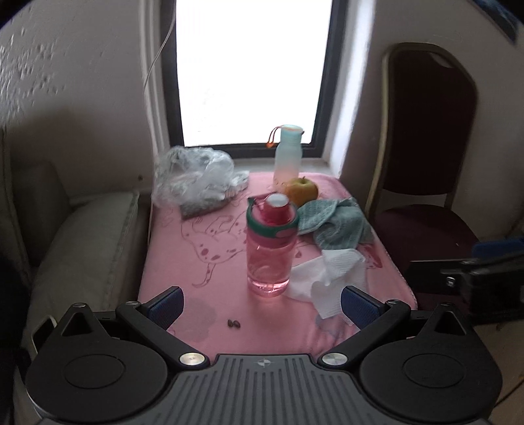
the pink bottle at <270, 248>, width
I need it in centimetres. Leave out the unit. 6.6
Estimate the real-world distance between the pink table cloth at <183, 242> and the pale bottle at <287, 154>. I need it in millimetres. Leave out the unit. 310
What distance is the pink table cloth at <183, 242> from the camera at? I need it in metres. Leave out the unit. 0.474
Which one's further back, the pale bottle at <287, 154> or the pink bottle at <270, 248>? pale bottle
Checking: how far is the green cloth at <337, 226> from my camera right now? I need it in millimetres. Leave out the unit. 463
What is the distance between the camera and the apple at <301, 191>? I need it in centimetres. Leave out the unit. 53.1
